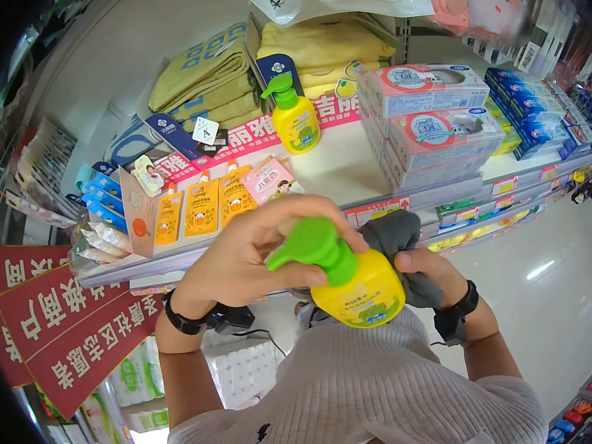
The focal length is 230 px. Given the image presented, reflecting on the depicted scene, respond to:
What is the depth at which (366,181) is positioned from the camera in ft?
1.124

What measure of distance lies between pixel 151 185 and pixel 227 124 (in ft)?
0.714

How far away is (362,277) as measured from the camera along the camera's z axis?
15.1cm

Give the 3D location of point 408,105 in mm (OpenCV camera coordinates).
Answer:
(126, -136, 214)

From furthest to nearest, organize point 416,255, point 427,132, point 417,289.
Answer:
1. point 427,132
2. point 417,289
3. point 416,255

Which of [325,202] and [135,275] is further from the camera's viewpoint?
[135,275]

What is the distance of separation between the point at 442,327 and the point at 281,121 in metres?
0.354

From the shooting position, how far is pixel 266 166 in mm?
356

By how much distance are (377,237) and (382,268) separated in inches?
0.94

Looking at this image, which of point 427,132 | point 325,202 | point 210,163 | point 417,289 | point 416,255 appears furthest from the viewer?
point 210,163

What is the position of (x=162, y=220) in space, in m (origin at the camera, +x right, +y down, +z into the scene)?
(-0.285, -0.002, 0.424)

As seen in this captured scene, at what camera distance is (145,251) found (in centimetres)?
40.0

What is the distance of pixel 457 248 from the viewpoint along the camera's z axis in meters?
1.067

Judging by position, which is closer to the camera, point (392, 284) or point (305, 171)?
point (392, 284)

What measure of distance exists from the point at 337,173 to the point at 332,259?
248 mm

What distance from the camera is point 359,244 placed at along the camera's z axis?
0.145 m

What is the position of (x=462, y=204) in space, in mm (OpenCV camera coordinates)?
(444, -49, 491)

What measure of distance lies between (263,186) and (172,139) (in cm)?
19.1

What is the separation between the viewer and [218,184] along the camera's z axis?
410 millimetres

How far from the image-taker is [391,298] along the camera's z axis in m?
0.177

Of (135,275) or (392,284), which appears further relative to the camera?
(135,275)

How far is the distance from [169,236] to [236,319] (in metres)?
0.271

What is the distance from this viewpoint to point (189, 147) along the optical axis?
0.369 m
